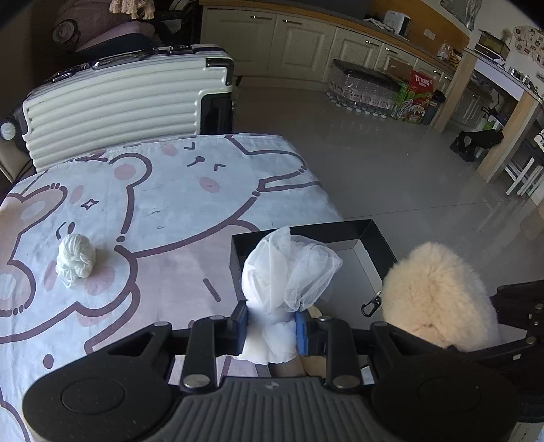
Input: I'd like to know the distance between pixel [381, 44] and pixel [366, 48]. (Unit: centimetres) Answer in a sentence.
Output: As the crow flies, pixel [381, 44] to pixel [366, 48] is 12.1cm.
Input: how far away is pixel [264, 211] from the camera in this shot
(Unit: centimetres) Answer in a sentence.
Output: Seen from the camera, pixel [264, 211] lies at a depth of 40.7cm.
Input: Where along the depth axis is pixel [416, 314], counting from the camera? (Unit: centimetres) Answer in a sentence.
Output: Looking through the camera, pixel [416, 314] is about 14.1cm away.
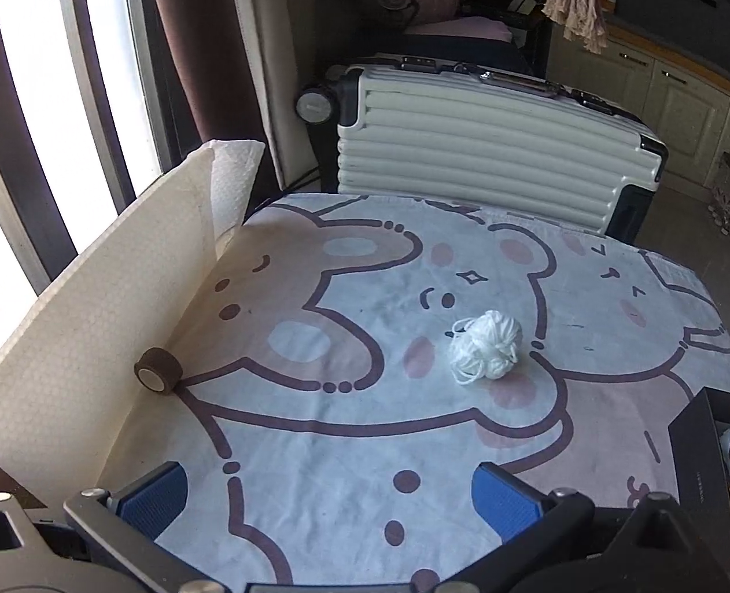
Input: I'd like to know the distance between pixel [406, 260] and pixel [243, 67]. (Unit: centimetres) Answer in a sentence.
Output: As the crow flies, pixel [406, 260] to pixel [243, 67] is 32.8cm.
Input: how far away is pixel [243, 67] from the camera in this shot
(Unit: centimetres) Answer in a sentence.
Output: Seen from the camera, pixel [243, 67] lies at a depth of 48.8cm.
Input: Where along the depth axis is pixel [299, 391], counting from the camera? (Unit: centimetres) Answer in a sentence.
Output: Looking through the camera, pixel [299, 391] is about 38.4cm away.
